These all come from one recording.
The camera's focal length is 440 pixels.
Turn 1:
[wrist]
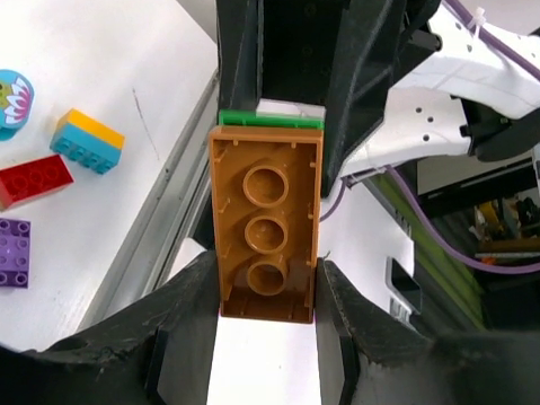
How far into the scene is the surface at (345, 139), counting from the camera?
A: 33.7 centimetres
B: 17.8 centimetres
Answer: B
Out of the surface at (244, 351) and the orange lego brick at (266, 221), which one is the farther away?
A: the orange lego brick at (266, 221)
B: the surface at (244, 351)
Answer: B
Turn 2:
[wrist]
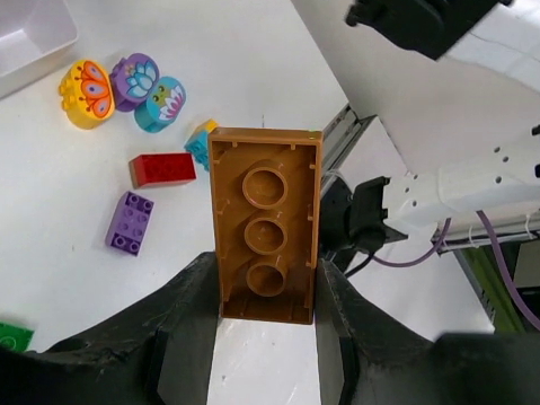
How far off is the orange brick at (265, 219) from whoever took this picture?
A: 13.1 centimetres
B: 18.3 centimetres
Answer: A
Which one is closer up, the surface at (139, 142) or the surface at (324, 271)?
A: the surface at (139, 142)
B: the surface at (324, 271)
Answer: B
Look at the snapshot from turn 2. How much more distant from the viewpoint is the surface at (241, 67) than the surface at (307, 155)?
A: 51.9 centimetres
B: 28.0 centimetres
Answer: A
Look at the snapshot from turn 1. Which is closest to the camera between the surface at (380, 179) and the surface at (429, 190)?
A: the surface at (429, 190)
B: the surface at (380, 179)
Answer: B
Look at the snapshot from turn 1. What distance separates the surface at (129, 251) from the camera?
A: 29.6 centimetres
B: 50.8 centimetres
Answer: B
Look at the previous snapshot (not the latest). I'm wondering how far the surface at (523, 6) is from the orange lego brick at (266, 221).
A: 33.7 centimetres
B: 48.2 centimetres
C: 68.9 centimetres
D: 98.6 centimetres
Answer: C
